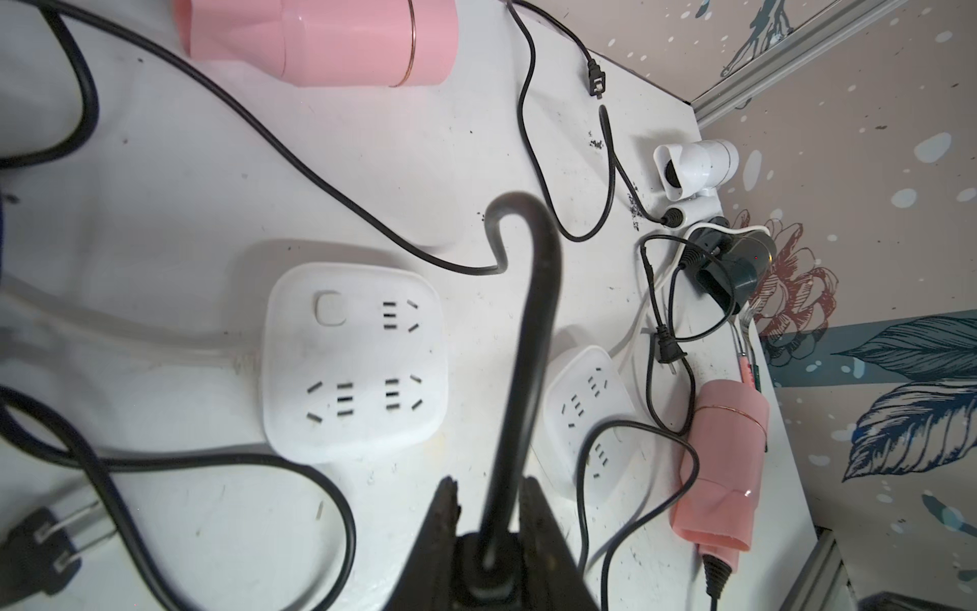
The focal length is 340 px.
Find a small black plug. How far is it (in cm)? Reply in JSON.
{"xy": [595, 75], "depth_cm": 42.4}
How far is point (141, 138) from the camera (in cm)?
17.8
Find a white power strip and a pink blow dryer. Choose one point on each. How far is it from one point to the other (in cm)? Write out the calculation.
White power strip: pixel (354, 361), depth ≈ 18.3 cm
Pink blow dryer: pixel (317, 43), depth ≈ 19.9 cm
Gap in the image plane ≈ 17.2 cm
Depth gap = 19.9 − 18.3 = 1.6 cm
Distance = √(gap in the image plane² + depth gap²) = √(17.2² + 1.6²) = 17.3 cm
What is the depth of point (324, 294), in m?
0.182
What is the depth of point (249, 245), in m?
0.194
